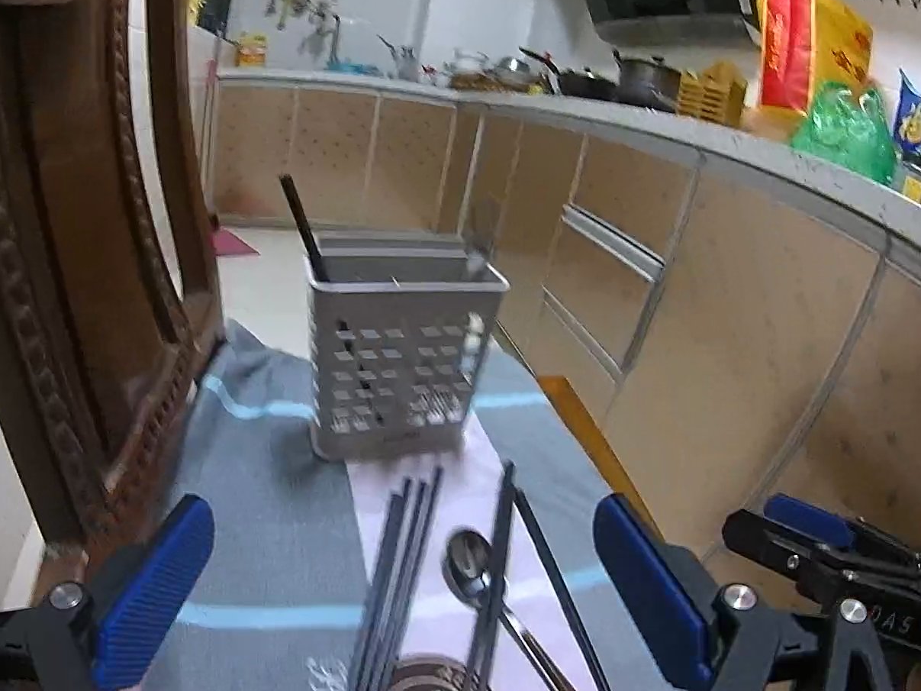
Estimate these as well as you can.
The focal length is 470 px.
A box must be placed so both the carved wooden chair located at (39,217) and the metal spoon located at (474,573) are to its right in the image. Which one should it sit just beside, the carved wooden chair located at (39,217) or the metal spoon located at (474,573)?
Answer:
the carved wooden chair
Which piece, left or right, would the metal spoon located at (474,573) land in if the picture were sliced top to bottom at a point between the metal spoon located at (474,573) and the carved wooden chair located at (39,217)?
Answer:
right
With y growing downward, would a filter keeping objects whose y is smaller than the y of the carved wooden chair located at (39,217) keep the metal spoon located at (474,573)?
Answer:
no
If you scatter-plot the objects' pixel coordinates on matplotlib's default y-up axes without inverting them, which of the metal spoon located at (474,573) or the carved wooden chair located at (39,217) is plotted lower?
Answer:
the carved wooden chair
